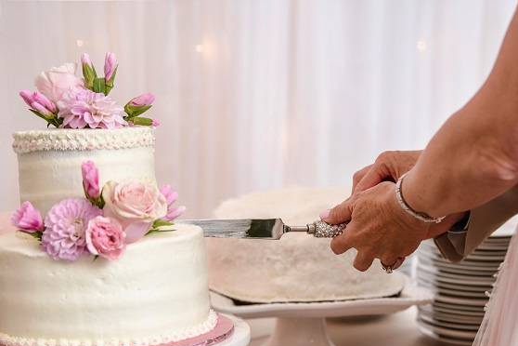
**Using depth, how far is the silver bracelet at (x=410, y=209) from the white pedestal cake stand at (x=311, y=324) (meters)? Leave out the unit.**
0.51

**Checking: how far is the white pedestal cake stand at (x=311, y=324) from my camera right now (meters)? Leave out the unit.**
1.65

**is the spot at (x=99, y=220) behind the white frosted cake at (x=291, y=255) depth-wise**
No

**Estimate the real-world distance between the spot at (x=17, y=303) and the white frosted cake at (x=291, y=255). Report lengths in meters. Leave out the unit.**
0.43

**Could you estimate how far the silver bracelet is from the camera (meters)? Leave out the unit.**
1.18

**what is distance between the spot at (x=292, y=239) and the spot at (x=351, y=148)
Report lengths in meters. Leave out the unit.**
0.65

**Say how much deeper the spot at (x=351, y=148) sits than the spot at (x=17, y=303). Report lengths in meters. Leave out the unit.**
0.94

